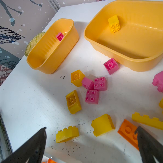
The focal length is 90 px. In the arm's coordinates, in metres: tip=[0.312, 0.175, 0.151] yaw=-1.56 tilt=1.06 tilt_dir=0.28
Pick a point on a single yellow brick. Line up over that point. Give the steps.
Single yellow brick: pixel (114, 23)
Spot straight below the gripper: (117, 134)
Offset right in the picture ≈ 0.042 m (measured in the arm's xy plane; from this camera angle, the point appears left of the landing spot)
Offset up in the picture ≈ 0.304 m
Picture right, in the arm's axes = (cos(yaw), sin(yaw)) = (cos(-1.56), sin(-1.56)) = (0.011, -1.000)
Picture up, in the arm's axes = (-sin(yaw), cos(yaw)) = (1.000, 0.011)
Move = offset right × picture right + offset up × picture up = 0.042 × (0.011, -1.000) + 0.304 × (1.000, 0.011) = (0.304, -0.039) m
New position = tip + move = (0.312, 0.175) + (0.304, -0.039) = (0.616, 0.136) m
Distance to move = √(0.304² + (-0.039)²) = 0.306 m
Already lined up (within 0.02 m)? 0.306 ≥ 0.02, so no
